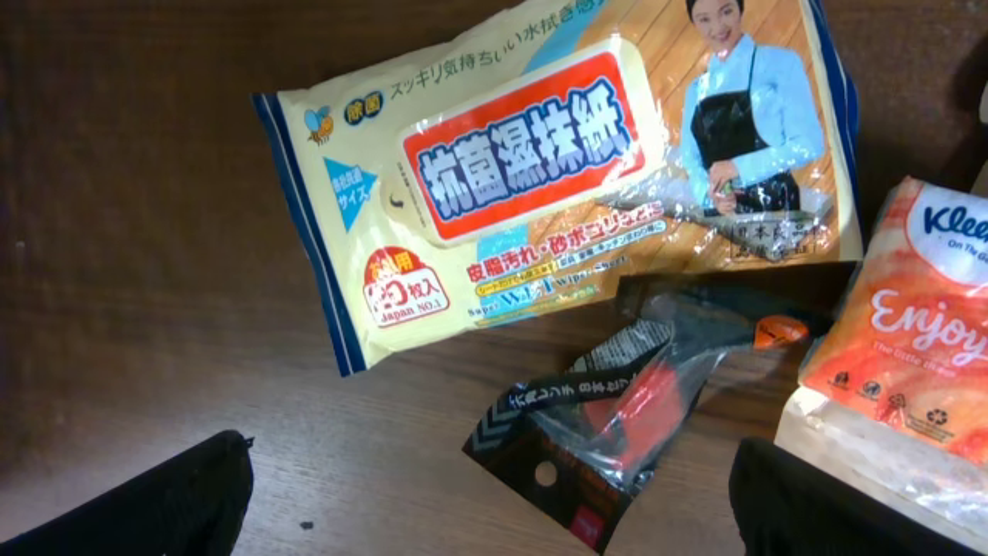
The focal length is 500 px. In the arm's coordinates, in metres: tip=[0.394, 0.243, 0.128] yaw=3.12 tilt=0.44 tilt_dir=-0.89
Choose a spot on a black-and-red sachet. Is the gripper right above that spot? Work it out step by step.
Black-and-red sachet: at (633, 410)
Going straight down, the gripper lands at: (578, 327)
Offset right in the image ≈ 0.024 m
Offset up in the image ≈ -0.020 m
Image right, in the arm's axes = (cos(yaw), sin(yaw)) = (cos(3.12), sin(3.12)) = (-1.000, 0.022)
Image up, in the arm's axes = (-sin(yaw), cos(yaw)) = (-0.022, -1.000)
Move = offset right · image right + offset up · image up = 0.024 · (-1.000, 0.022) + (-0.020) · (-0.022, -1.000) = (-0.024, 0.021) m
Target = tip + move = (0.394, 0.243) + (-0.024, 0.021) = (0.370, 0.264) m
Length of the move = √((-0.024)² + 0.021²) = 0.032 m
Lined up (within 0.02 m)? 0.032 ≥ 0.02, so no
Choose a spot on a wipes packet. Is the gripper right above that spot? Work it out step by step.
Wipes packet: at (571, 184)
Going straight down, the gripper lands at: (578, 327)
Offset right in the image ≈ 0.000 m
Offset up in the image ≈ 0.060 m
Image right, in the arm's axes = (cos(yaw), sin(yaw)) = (cos(3.12), sin(3.12)) = (-1.000, 0.022)
Image up, in the arm's axes = (-sin(yaw), cos(yaw)) = (-0.022, -1.000)
Move = offset right · image right + offset up · image up = 0.000 · (-1.000, 0.022) + 0.060 · (-0.022, -1.000) = (-0.001, -0.060) m
Target = tip + move = (0.394, 0.243) + (-0.001, -0.060) = (0.393, 0.183) m
Length of the move = √((-0.001)² + (-0.060)²) = 0.060 m
Lined up (within 0.02 m)? 0.060 ≥ 0.02, so no
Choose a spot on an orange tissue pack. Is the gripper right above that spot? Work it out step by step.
Orange tissue pack: at (911, 323)
Going straight down, the gripper lands at: (578, 327)
Offset right in the image ≈ 0.104 m
Offset up in the image ≈ 0.017 m
Image right, in the arm's axes = (cos(yaw), sin(yaw)) = (cos(3.12), sin(3.12)) = (-1.000, 0.022)
Image up, in the arm's axes = (-sin(yaw), cos(yaw)) = (-0.022, -1.000)
Move = offset right · image right + offset up · image up = 0.104 · (-1.000, 0.022) + 0.017 · (-0.022, -1.000) = (-0.104, -0.015) m
Target = tip + move = (0.394, 0.243) + (-0.104, -0.015) = (0.290, 0.228) m
Length of the move = √((-0.104)² + (-0.015)²) = 0.105 m
Lined up (within 0.02 m)? 0.105 ≥ 0.02, so no
